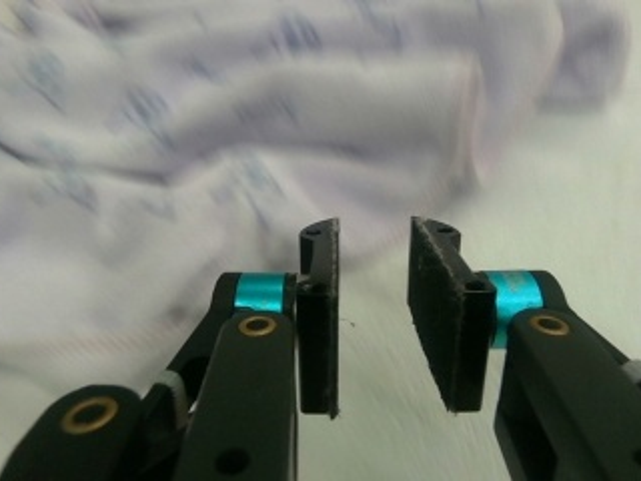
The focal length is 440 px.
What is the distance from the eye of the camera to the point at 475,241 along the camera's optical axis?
166 mm

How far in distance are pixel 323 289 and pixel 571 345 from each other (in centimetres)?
4.2

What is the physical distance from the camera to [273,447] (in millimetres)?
51

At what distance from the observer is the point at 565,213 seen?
0.168 metres

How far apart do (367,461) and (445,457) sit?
0.023m

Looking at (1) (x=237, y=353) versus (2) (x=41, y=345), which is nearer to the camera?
(1) (x=237, y=353)

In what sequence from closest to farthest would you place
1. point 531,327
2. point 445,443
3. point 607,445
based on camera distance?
1. point 607,445
2. point 531,327
3. point 445,443

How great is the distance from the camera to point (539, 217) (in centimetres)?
16.9

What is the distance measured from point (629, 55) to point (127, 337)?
0.265 metres

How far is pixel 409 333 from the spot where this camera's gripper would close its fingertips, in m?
0.050

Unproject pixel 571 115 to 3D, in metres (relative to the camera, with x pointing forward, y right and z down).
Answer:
(0.196, 0.115, -0.057)

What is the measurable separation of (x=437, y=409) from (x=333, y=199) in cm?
8.7

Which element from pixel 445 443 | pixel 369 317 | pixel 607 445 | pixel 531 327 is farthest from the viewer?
pixel 369 317

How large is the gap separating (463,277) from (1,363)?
17.1 cm

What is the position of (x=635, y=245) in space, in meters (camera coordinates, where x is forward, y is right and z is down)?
(0.157, 0.117, 0.002)

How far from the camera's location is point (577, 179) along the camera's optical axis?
0.578 feet

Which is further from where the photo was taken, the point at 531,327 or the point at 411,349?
the point at 411,349

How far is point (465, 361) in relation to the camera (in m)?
0.079

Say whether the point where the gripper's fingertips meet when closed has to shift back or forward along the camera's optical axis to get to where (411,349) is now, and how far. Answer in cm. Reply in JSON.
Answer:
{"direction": "forward", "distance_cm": 3.5}

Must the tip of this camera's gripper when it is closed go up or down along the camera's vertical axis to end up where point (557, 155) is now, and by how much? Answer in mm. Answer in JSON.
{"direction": "up", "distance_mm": 43}

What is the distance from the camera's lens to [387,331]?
0.151 meters

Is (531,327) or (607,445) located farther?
(531,327)

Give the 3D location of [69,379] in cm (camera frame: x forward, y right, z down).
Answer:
(15.6, -8.9, 5.0)

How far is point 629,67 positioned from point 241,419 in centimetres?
24.8

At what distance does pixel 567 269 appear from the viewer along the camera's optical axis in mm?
155

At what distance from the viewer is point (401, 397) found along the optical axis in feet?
0.456

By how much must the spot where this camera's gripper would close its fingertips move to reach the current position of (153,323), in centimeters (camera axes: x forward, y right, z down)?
(4.9, -7.3, 2.4)
